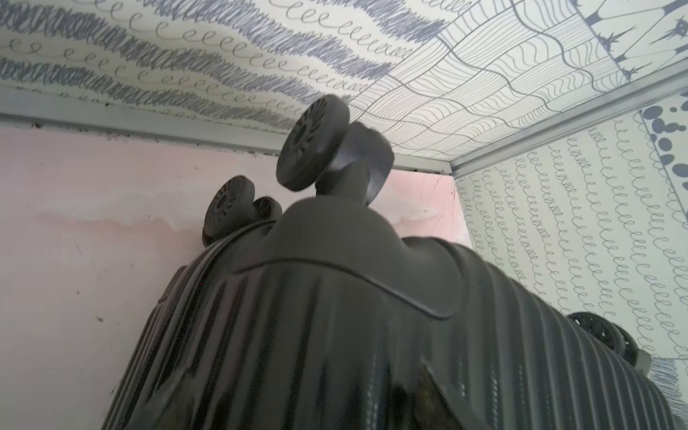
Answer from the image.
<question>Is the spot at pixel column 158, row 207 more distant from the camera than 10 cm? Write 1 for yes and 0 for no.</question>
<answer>1</answer>
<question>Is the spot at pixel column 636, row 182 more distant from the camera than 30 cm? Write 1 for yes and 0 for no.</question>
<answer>1</answer>
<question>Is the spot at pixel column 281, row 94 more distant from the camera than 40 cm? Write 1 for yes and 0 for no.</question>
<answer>0</answer>
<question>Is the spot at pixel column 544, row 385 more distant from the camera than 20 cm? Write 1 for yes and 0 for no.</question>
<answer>0</answer>
